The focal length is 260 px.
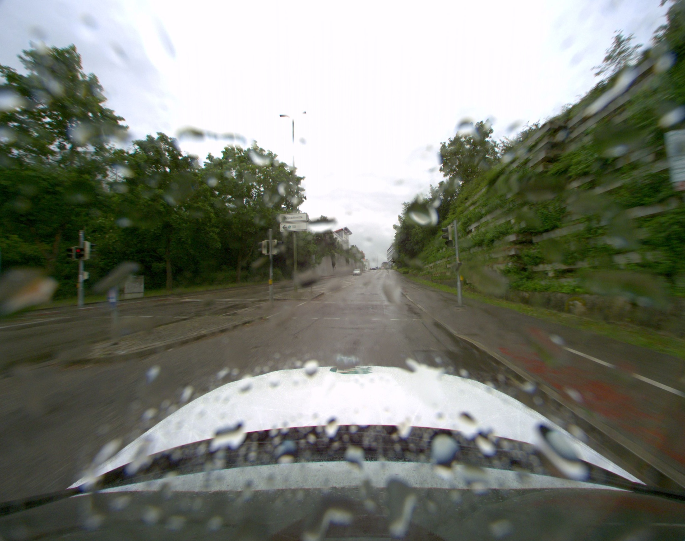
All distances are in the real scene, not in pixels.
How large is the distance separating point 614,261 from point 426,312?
5177 mm

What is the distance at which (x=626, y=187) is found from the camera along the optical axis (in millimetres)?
6707

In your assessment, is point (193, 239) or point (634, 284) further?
point (193, 239)

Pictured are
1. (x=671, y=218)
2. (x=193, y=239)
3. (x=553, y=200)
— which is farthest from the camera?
(x=193, y=239)

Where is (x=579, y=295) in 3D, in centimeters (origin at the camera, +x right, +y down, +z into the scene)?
(630, 72, 695)

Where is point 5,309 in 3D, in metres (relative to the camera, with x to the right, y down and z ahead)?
(-15.88, 1.84, 11.89)

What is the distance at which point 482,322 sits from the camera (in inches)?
268

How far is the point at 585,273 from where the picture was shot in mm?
7244

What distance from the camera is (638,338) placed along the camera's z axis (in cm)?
469

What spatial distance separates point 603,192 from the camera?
8.07 metres

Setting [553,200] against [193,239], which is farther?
[193,239]

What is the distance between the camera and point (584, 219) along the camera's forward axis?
7.97m

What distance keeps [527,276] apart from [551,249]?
1627mm

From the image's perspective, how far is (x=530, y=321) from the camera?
21.7 ft

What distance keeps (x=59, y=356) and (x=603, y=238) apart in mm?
12408

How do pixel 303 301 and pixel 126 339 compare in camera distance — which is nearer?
pixel 126 339

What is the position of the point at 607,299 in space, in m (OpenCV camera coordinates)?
(6.24, 0.73, 6.14)

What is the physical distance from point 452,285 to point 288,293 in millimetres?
11029

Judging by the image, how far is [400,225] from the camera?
1677 inches

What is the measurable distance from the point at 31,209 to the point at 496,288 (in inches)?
822

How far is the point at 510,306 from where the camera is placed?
29.4 ft

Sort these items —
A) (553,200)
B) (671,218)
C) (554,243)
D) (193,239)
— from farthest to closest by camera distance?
(193,239)
(553,200)
(554,243)
(671,218)

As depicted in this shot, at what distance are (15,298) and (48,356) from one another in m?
17.3
